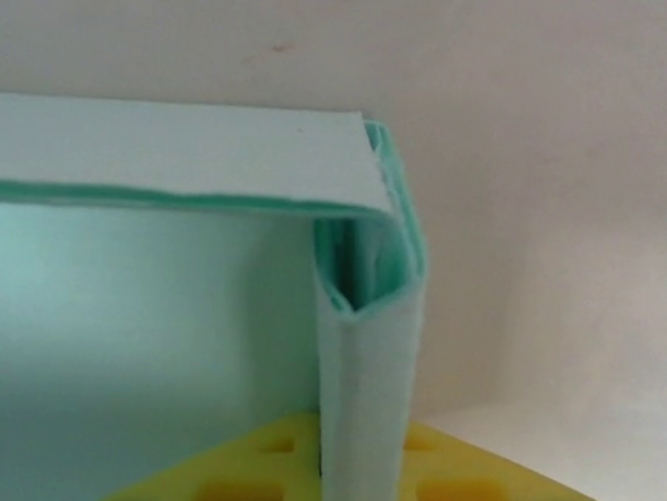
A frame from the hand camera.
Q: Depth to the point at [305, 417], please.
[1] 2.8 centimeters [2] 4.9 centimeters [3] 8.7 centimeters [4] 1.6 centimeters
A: 3
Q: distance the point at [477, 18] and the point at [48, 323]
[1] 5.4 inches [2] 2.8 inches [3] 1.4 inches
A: 2
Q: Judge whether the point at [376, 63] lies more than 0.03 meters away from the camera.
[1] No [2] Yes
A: 2
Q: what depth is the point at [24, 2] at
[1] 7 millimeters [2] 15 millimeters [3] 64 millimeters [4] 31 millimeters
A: 3
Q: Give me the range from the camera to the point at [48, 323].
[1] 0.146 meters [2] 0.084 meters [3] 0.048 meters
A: 2
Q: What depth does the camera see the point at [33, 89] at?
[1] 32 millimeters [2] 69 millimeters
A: 2
